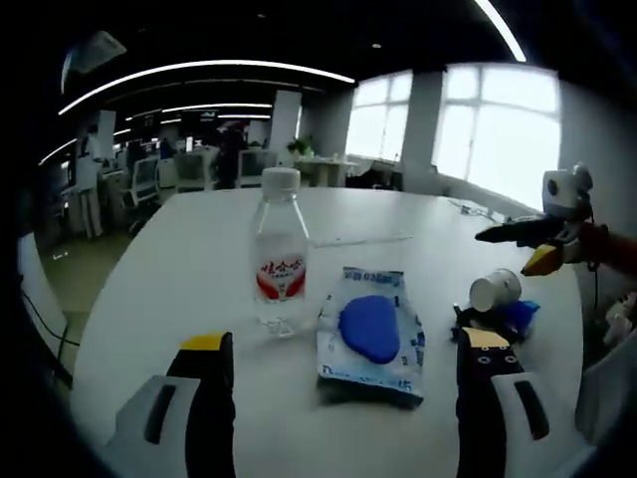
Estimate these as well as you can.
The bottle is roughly 48 mm across.
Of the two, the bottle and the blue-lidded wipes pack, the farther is the blue-lidded wipes pack.
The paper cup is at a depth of 244 mm.
